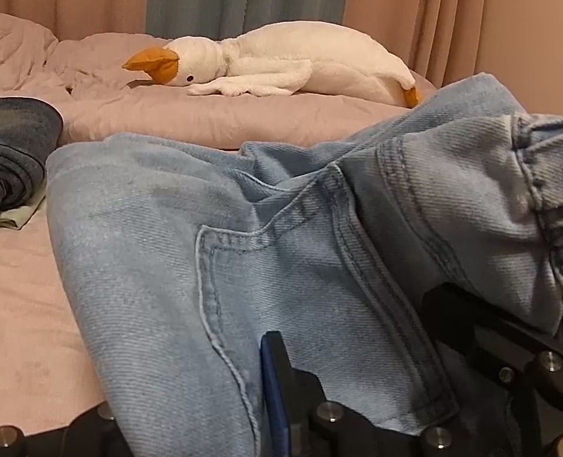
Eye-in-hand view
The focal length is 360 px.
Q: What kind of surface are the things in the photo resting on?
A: They are on a bed with pink bedding.
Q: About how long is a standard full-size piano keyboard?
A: About 1.2 metres
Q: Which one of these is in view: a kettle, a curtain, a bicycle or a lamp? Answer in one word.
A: Curtain
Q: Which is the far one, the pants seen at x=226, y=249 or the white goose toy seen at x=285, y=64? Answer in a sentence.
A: The white goose toy is farther.
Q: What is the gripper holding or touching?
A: The gripper is touching a piece of light blue denim clothing with a pocket.
